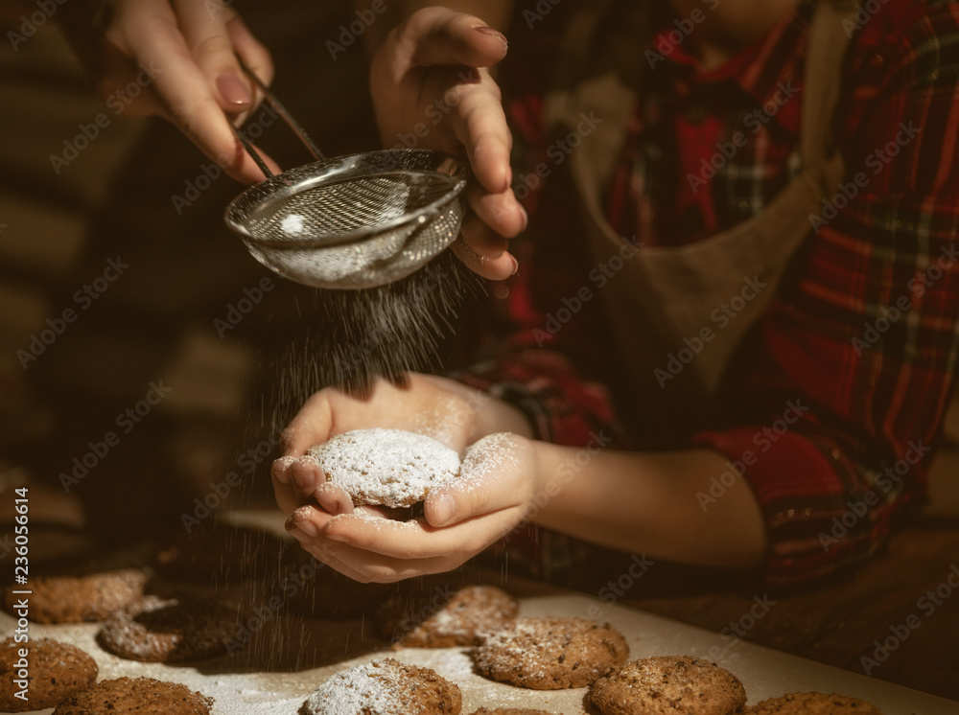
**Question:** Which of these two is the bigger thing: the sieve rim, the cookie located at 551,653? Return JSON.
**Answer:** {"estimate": "sieve rim"}

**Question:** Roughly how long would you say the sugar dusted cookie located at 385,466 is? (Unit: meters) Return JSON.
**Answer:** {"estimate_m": 0.062}

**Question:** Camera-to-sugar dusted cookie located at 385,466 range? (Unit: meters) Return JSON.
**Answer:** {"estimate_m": 0.480}

